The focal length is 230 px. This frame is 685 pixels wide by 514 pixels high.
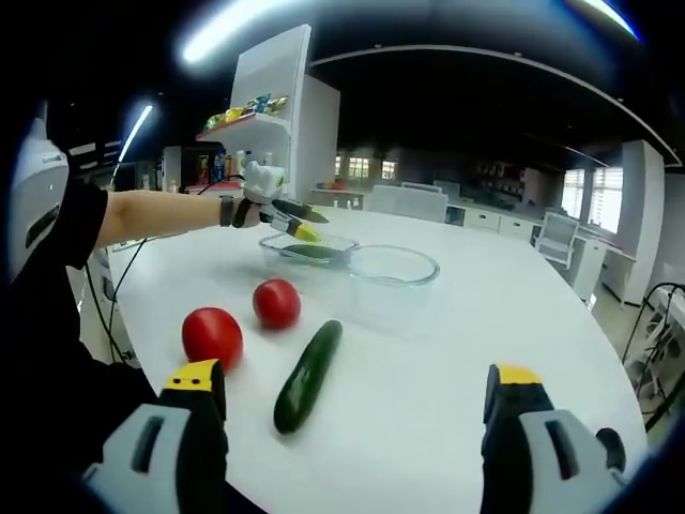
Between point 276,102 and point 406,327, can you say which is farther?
point 276,102

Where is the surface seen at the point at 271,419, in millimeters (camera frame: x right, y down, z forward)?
(-76, 149, 160)

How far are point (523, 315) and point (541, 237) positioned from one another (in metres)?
2.274

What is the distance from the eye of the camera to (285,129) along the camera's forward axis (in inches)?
44.70

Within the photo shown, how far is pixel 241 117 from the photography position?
0.932m

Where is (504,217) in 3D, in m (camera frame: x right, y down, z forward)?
(1.598, -0.425, 1.975)

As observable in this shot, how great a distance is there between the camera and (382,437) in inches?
5.96

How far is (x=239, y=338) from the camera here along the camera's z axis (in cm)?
21.3

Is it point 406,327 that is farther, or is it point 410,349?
point 406,327

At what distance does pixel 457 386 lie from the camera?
8.02 inches

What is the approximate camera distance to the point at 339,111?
3506mm

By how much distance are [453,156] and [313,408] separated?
401.1 centimetres

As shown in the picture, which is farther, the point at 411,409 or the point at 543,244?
the point at 543,244

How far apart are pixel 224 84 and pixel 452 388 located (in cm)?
476.3

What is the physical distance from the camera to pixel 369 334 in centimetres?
29.4

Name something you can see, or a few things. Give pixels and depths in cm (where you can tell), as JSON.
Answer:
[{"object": "white table", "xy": [460, 321], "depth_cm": 32.0}, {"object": "round glass bowl", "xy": [394, 265]}]

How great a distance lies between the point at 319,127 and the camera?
308.7 cm

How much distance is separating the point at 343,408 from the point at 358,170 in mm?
4110
